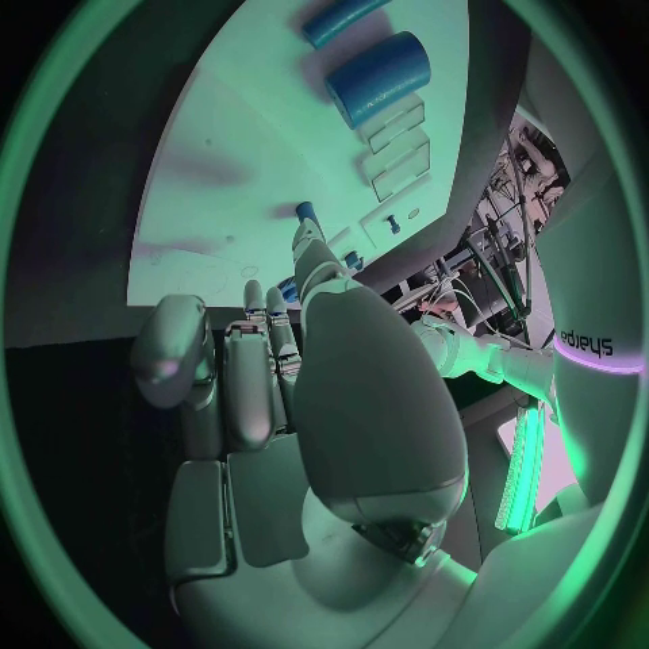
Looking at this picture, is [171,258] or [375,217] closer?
[171,258]

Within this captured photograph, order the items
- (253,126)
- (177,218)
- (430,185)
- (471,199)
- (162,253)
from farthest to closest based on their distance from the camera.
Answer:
(471,199) > (430,185) > (162,253) > (177,218) > (253,126)

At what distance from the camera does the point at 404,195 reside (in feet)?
0.670

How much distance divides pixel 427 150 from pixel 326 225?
13.5cm

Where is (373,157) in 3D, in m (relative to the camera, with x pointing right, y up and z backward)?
(0.047, 0.117, -0.131)

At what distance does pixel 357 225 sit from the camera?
241 millimetres

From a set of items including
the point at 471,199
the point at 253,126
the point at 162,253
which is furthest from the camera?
the point at 471,199

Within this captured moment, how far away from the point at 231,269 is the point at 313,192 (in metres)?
0.126

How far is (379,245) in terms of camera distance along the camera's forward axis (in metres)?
0.318

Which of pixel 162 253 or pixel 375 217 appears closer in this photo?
pixel 162 253

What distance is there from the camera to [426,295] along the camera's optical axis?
5.159 feet

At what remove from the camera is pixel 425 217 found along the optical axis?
0.282 m

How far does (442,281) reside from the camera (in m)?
1.307

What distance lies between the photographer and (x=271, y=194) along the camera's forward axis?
0.141 metres

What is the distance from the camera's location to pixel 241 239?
0.173m

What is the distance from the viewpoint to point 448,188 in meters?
0.228

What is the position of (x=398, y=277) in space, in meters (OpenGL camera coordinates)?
(0.290, 0.137, -0.636)

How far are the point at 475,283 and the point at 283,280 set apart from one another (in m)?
1.674

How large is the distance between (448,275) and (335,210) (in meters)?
1.440

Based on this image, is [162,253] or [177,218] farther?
[162,253]

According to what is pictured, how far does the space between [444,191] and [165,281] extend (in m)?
0.411

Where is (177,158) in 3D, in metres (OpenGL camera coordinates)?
(-0.089, 0.083, -0.075)

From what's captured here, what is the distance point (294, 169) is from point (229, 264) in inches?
4.75
